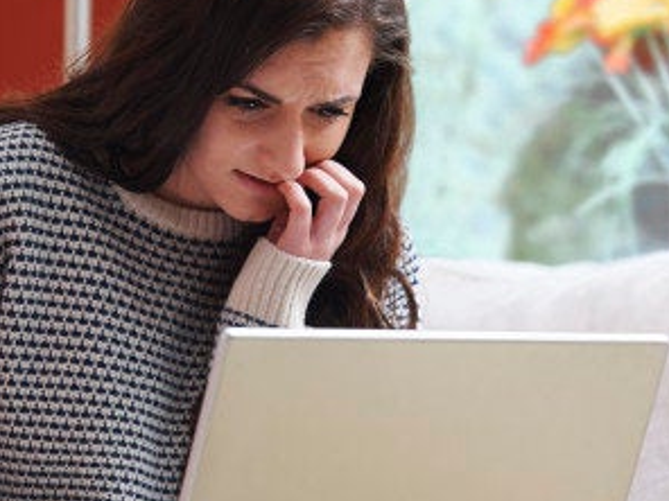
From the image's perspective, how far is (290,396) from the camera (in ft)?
5.93

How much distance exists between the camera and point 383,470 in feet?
6.12

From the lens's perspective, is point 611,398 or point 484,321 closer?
point 611,398

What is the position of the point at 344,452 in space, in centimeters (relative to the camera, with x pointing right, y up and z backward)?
(1, -12, -185)

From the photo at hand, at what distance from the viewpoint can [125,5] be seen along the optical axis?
2555 mm

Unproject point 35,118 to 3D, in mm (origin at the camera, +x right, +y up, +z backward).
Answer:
(-239, 106, -2536)

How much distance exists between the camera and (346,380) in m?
1.83

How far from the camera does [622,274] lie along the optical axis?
11.1 feet

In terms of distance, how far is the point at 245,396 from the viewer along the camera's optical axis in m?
1.78

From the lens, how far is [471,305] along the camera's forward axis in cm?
338

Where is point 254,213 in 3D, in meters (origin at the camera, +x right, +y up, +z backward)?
(-0.06, 0.03, -2.49)

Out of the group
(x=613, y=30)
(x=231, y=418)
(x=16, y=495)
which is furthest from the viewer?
(x=613, y=30)

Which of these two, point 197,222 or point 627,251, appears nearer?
point 197,222

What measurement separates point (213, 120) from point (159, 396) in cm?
23

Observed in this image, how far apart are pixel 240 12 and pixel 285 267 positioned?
0.23 m

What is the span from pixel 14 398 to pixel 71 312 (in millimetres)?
94

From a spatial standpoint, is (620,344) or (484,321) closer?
(620,344)

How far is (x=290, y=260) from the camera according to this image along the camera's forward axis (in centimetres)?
250

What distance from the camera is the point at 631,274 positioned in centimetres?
335

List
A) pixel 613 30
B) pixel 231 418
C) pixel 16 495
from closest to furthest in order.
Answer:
pixel 231 418
pixel 16 495
pixel 613 30

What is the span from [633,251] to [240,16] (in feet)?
10.8

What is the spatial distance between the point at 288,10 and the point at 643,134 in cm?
320

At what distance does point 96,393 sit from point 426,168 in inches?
127
